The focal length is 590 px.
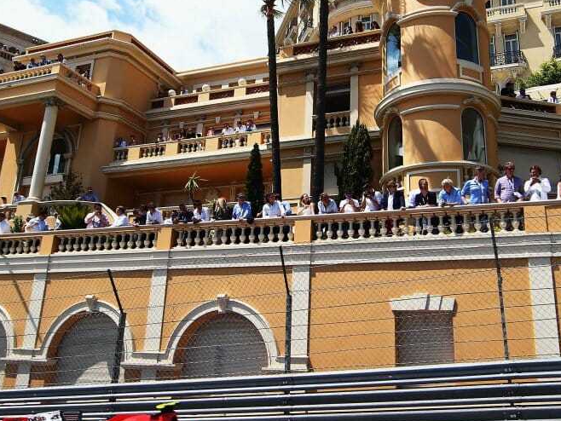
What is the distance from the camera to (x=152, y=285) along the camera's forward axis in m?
14.9

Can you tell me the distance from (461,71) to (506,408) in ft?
46.2

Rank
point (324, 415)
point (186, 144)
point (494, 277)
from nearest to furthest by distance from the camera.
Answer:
point (324, 415), point (494, 277), point (186, 144)

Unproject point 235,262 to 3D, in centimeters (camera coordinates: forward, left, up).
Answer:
(1413, 105, -123)

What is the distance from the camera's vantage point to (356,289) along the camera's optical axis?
12.8m

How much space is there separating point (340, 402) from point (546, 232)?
6.28 meters

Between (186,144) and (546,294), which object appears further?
(186,144)

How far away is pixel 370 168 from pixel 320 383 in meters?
13.5

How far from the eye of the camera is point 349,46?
2480 centimetres

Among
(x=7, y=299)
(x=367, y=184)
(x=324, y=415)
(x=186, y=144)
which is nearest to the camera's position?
(x=324, y=415)

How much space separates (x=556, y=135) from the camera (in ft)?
71.8

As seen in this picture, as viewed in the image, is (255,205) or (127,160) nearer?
(255,205)

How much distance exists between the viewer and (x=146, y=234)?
15515mm

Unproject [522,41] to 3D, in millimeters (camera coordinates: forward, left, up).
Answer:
(45488, -19364, 13548)

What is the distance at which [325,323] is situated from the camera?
41.2ft

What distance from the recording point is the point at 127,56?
30435 millimetres

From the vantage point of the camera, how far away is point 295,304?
13181 mm

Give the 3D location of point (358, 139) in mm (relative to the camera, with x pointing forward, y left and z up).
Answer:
(20979, -2840, 2577)

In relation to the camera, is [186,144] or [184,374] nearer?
[184,374]

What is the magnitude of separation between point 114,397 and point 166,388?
1.19m

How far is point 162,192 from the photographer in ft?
96.3

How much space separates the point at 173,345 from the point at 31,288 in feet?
16.6

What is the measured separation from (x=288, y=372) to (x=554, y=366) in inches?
160
